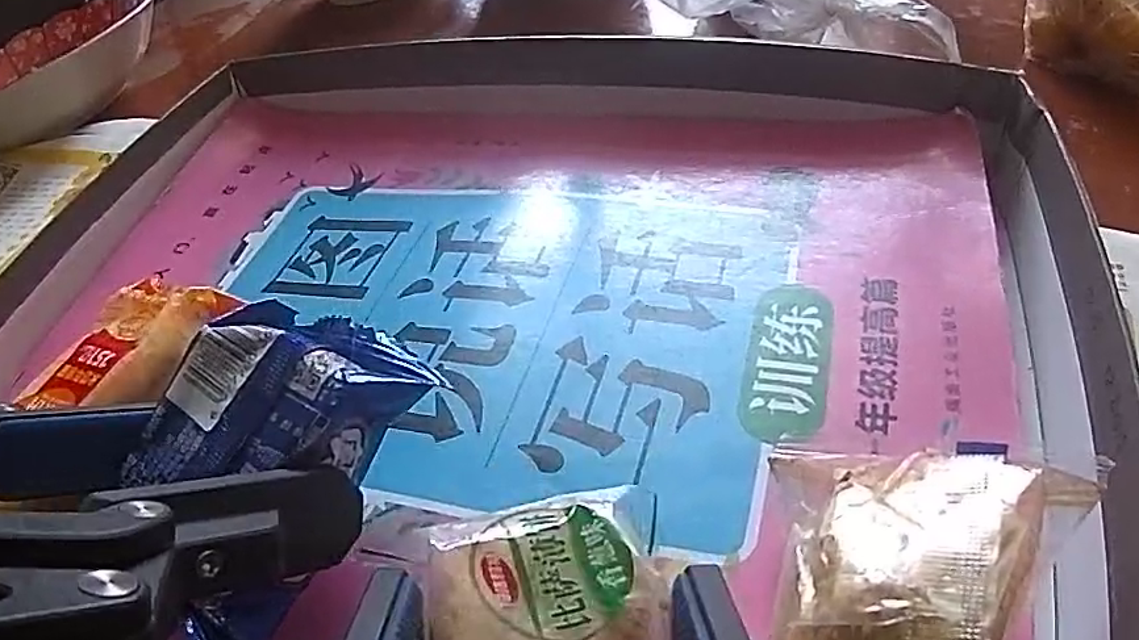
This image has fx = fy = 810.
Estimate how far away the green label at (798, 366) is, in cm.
19.1
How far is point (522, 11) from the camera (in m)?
0.40
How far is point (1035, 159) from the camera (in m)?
0.20
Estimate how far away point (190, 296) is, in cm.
19.7
